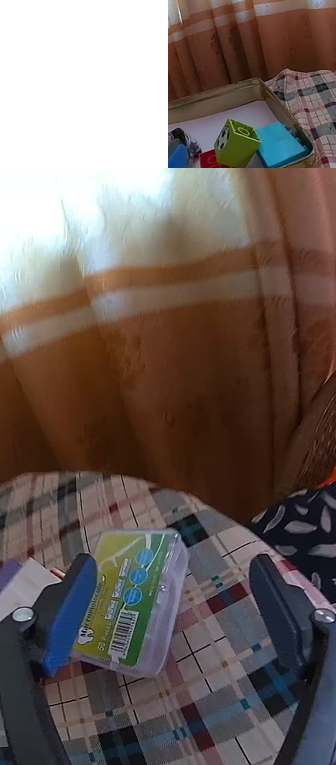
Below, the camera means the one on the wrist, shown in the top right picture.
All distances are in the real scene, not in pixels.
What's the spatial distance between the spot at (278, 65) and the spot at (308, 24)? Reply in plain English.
The spot at (308, 24) lies at a distance from the spot at (278, 65) of about 15.4 cm.
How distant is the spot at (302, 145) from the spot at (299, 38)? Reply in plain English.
From the spot at (299, 38) to the spot at (302, 145) it is 42.4 cm.
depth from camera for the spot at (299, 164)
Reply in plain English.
In this image, the depth of the spot at (299, 164) is roughly 14.2 cm.
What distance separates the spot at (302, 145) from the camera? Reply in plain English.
Looking through the camera, the spot at (302, 145) is about 17.6 cm away.
